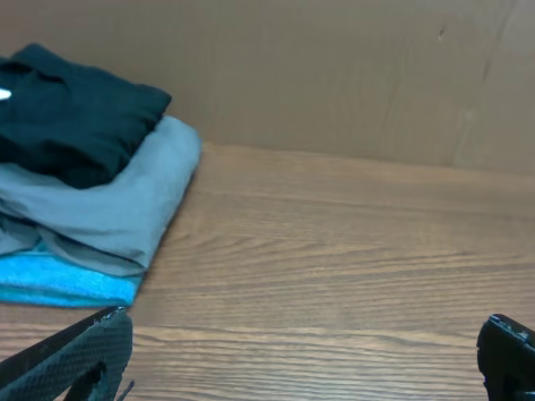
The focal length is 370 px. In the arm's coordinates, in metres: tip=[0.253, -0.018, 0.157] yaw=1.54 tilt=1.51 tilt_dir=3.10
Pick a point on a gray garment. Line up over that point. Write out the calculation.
Gray garment: at (98, 224)
Where the gripper would land: below the picture
Offset right in the picture ≈ -0.148 m
Offset up in the picture ≈ 0.176 m
Picture right, in the arm's axes = (cos(yaw), sin(yaw)) = (cos(1.54), sin(1.54)) = (0.031, 1.000)
Picture up, in the arm's axes = (-sin(yaw), cos(yaw)) = (-1.000, 0.031)
Move = offset right × picture right + offset up × picture up = -0.148 × (0.031, 1.000) + 0.176 × (-1.000, 0.031) = (-0.181, -0.143) m
New position = tip + move = (0.253, -0.018) + (-0.181, -0.143) = (0.072, -0.161) m
Distance to move = √((-0.181)² + (-0.143)²) = 0.231 m
Already lined up (within 0.02 m)? 0.231 ≥ 0.02, so no
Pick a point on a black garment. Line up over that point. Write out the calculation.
Black garment: at (76, 118)
Where the gripper would land: below the picture
Offset right in the picture ≈ -0.213 m
Offset up in the picture ≈ 0.274 m
Picture right, in the arm's axes = (cos(yaw), sin(yaw)) = (cos(1.54), sin(1.54)) = (0.031, 1.000)
Picture up, in the arm's axes = (-sin(yaw), cos(yaw)) = (-1.000, 0.031)
Move = offset right × picture right + offset up × picture up = -0.213 × (0.031, 1.000) + 0.274 × (-1.000, 0.031) = (-0.281, -0.205) m
New position = tip + move = (0.253, -0.018) + (-0.281, -0.205) = (-0.028, -0.223) m
Distance to move = √((-0.281)² + (-0.205)²) = 0.348 m
Already lined up (within 0.02 m)? 0.348 ≥ 0.02, so no
